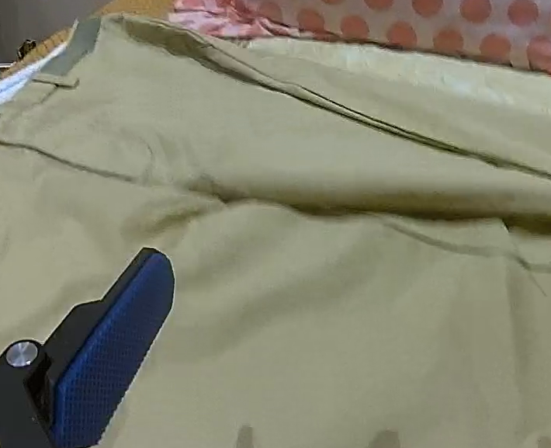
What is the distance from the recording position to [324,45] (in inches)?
16.39

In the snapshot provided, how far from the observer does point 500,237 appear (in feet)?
0.73

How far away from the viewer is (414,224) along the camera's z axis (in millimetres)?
235

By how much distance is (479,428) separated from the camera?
162 mm

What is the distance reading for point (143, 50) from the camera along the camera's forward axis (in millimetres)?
407

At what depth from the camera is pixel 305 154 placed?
0.26 meters

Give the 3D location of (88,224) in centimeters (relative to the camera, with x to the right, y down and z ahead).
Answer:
(-9.7, 0.4, 23.6)

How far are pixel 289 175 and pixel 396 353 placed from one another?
0.10 m

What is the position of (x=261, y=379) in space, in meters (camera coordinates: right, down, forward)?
(-0.008, 0.062, 0.185)

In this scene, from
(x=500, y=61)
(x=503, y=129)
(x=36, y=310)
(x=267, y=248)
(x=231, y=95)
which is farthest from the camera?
(x=500, y=61)

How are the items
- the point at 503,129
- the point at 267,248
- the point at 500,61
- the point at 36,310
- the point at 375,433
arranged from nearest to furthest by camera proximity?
the point at 375,433, the point at 36,310, the point at 267,248, the point at 503,129, the point at 500,61

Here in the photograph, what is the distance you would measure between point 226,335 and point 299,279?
0.138 feet

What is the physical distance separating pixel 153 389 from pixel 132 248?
72 mm

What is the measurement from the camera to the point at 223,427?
0.561 feet

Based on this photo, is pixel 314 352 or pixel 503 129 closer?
pixel 314 352

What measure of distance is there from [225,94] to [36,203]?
0.17 meters

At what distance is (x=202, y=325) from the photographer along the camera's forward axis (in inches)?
8.04

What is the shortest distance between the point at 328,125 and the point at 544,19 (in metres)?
0.23

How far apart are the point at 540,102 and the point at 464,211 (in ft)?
0.57

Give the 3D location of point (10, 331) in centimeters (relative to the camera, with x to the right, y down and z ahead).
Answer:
(-11.5, 5.2, 18.2)

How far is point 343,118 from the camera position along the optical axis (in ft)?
1.04

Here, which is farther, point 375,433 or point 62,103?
point 62,103

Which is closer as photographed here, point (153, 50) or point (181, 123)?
point (181, 123)
